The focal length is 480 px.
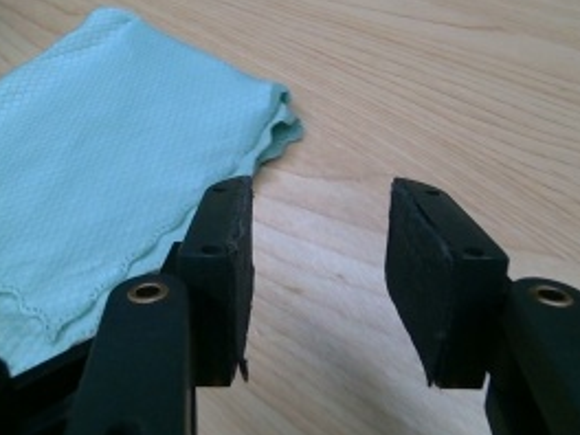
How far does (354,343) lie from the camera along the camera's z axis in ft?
0.440

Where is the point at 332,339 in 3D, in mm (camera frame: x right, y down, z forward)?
(12, 34, 136)

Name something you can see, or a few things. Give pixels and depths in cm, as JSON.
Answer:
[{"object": "cloth", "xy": [75, 152], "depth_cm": 18.4}]

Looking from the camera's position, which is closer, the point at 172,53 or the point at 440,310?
the point at 440,310

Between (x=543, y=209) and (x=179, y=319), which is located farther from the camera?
(x=543, y=209)

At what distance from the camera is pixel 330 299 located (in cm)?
14.2

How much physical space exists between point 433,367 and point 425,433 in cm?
5.6

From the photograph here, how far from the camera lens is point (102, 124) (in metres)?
0.192

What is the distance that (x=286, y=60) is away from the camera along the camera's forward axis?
206mm

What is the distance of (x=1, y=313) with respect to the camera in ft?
0.485

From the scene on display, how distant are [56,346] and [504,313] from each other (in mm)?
121

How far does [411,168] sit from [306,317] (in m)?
0.066

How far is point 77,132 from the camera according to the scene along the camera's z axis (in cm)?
19.1

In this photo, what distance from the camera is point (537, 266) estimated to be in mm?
142

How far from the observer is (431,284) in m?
0.076

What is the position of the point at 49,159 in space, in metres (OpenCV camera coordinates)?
(-0.094, -0.023, 0.184)

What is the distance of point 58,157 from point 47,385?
141 mm

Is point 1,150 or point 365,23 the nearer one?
point 1,150
